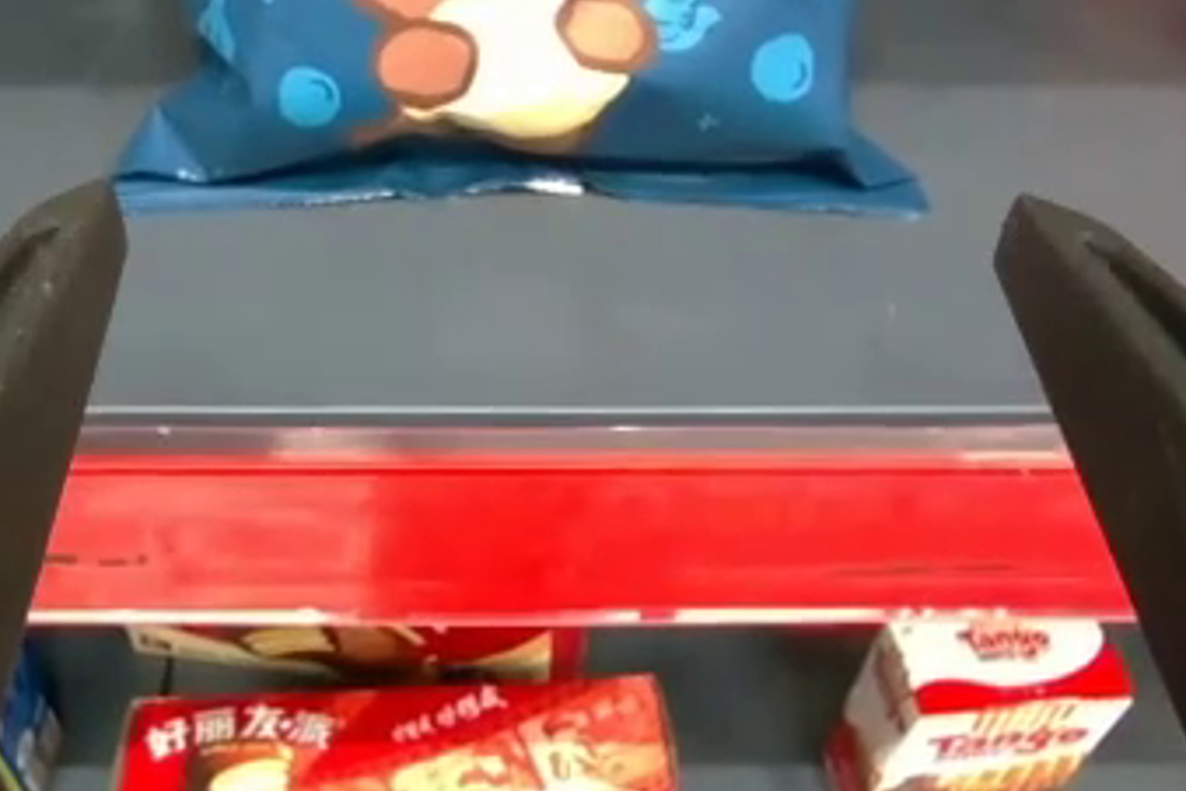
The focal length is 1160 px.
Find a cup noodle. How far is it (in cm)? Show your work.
Pixel: (988, 701)
Endpoints: (832, 732), (1116, 720)
Apparent span = √((1116 − 832)² + (732 − 720)²) = 284 px
True span ≈ 13.2 cm
Distance from the camera = focal length × true span / apparent span = 1160 × 13.2 / 284 = 53.9 cm
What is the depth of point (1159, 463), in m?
0.096
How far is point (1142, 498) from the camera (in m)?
0.098
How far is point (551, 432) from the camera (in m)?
0.250
